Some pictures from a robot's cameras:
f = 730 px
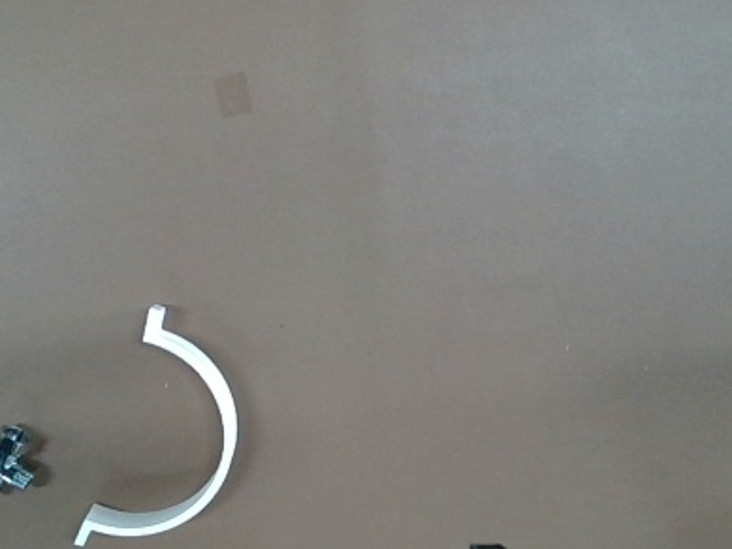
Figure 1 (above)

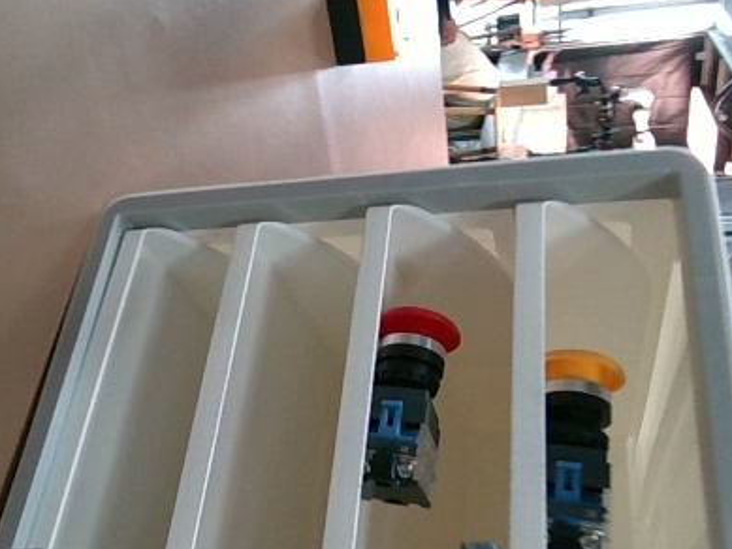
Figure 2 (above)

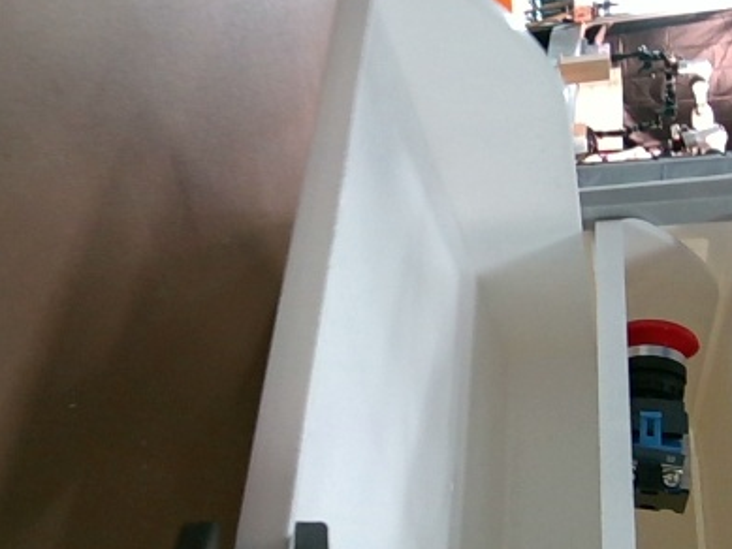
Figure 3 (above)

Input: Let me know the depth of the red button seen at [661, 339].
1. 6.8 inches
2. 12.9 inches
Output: 2. 12.9 inches
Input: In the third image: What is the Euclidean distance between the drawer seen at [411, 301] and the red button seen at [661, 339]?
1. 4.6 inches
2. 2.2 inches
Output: 1. 4.6 inches
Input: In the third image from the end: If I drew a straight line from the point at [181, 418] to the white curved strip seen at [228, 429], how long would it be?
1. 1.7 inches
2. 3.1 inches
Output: 1. 1.7 inches
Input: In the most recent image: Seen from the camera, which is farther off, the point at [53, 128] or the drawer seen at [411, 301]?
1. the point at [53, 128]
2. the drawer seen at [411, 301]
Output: 2. the drawer seen at [411, 301]
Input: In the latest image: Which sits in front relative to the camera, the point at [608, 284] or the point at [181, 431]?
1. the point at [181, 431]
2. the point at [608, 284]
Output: 1. the point at [181, 431]
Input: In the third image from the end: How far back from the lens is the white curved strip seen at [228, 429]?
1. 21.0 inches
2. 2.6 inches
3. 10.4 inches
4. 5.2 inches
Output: 1. 21.0 inches
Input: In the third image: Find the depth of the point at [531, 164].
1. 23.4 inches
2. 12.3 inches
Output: 2. 12.3 inches
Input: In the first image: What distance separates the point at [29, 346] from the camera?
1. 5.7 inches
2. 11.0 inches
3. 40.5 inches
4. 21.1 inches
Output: 4. 21.1 inches
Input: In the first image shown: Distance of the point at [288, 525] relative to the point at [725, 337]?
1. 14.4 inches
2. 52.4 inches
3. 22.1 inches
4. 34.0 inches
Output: 1. 14.4 inches
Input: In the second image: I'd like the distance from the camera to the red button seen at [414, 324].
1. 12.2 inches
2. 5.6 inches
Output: 1. 12.2 inches
